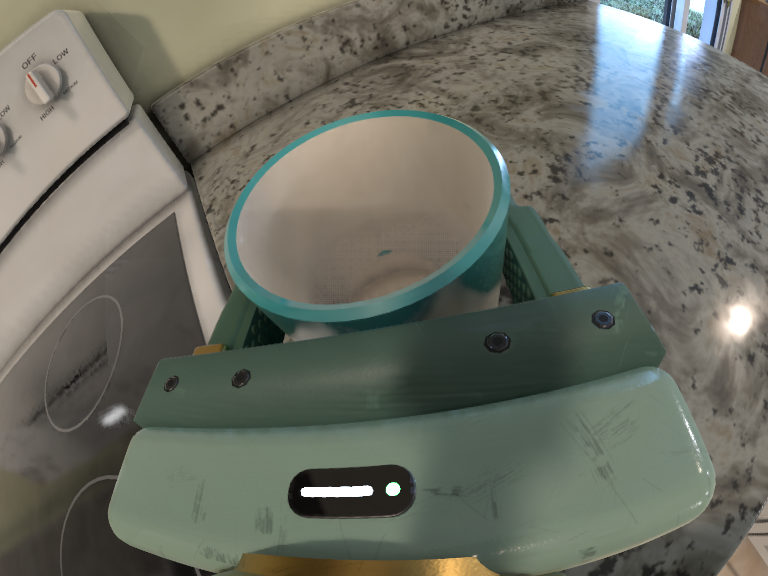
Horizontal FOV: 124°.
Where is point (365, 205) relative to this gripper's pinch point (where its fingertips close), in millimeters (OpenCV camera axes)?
(-8, -3, -6)

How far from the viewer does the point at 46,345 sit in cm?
29.6

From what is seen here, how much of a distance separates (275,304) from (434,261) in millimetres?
107

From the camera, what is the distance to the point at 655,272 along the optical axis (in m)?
0.185

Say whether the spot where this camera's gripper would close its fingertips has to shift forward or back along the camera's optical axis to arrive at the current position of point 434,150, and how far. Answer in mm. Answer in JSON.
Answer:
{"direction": "back", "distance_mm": 37}

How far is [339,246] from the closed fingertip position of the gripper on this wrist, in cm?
2.4

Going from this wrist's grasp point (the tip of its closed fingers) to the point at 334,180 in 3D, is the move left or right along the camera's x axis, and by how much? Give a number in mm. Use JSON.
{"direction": "left", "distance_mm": 19}

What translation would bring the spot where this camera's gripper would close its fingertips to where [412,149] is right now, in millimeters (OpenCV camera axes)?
(9, -18, -32)

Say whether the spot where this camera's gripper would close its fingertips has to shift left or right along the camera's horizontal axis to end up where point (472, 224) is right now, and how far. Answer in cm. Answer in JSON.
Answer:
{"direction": "right", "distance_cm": 3.1}

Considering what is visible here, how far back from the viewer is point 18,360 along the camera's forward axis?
0.302 m

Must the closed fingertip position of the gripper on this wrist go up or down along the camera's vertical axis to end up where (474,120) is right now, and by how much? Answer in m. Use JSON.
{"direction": "up", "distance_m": 0.131}

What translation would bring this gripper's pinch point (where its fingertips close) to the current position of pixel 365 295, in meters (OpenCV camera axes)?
(-0.010, 0.034, 0.028)

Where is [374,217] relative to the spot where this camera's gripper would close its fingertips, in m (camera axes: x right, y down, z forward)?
(-0.005, 0.000, 0.000)

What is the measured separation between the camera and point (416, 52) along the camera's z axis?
44.0cm

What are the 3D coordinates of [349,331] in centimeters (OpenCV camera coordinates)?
(-0.7, 0.9, 7.4)

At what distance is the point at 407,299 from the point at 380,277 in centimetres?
11.3

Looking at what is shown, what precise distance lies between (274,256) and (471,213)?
7.0 cm

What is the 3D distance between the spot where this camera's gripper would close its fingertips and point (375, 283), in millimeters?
42

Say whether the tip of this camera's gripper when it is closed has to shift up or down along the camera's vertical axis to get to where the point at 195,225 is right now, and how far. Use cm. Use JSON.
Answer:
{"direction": "up", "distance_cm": 3.4}

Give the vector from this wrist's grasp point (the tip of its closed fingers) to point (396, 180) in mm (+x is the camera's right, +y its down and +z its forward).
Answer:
(4, -11, -17)
